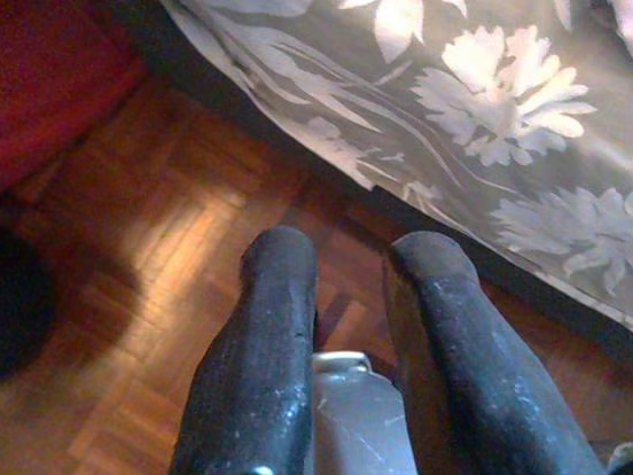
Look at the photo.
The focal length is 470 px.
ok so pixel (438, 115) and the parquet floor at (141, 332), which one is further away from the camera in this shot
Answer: The parquet floor at (141, 332)
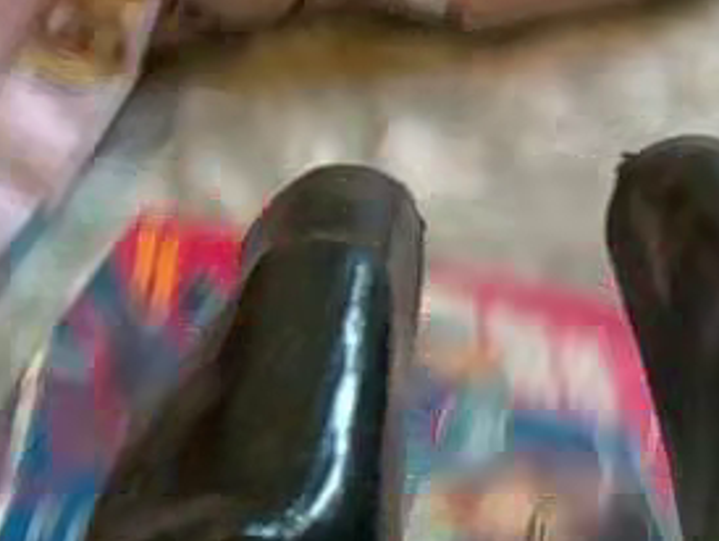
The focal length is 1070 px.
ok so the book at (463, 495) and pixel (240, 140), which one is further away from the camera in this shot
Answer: Pixel (240, 140)
